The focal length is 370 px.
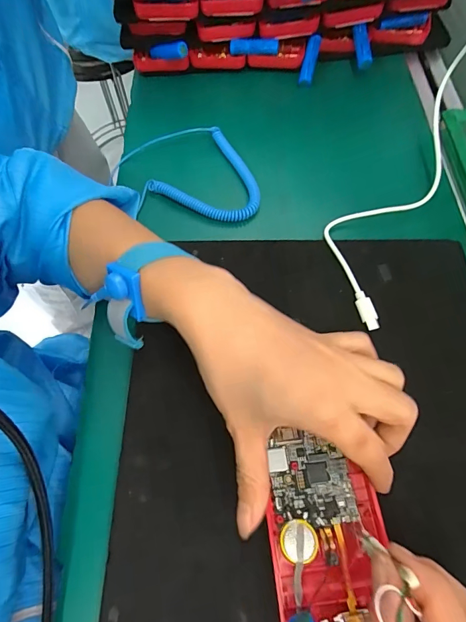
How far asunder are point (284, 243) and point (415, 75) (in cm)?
31.5

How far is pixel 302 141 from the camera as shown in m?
0.39

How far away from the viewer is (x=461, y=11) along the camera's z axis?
0.38m

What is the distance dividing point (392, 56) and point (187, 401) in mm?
426

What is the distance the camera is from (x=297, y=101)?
0.39 m

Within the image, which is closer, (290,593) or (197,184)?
(290,593)

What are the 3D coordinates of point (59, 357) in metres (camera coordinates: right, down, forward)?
(-0.192, 0.050, 0.413)

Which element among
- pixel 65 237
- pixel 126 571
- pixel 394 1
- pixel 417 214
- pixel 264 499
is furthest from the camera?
pixel 394 1

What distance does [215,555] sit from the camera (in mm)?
228

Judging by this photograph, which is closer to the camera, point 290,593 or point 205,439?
point 290,593

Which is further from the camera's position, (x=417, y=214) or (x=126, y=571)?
(x=417, y=214)

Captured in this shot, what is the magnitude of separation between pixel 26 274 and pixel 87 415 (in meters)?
0.11

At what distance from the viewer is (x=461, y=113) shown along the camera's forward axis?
338mm

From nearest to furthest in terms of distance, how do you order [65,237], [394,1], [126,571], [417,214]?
[126,571] < [65,237] < [417,214] < [394,1]

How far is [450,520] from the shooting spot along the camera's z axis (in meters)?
0.23

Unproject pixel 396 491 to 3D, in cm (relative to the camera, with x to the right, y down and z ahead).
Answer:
(9.5, 10.4, 23.0)

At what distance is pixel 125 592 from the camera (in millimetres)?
219

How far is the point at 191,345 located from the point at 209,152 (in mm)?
227

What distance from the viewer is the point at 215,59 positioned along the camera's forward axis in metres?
0.38

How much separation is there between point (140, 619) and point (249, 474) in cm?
10.3

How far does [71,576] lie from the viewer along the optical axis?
0.802 ft

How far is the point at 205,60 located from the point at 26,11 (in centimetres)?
18.5

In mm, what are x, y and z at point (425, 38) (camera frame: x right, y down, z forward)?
(212, -303, 398)
